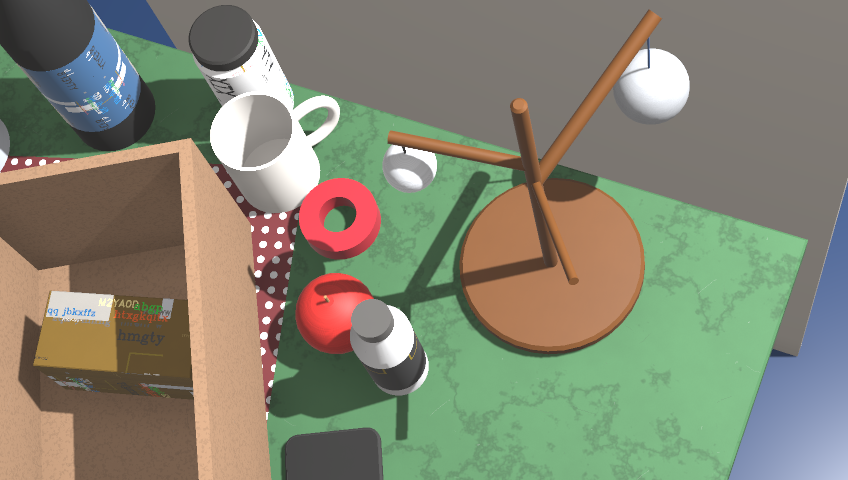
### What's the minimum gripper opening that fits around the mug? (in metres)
0.09

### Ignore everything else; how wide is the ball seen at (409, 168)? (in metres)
0.04

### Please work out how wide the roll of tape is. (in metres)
0.07

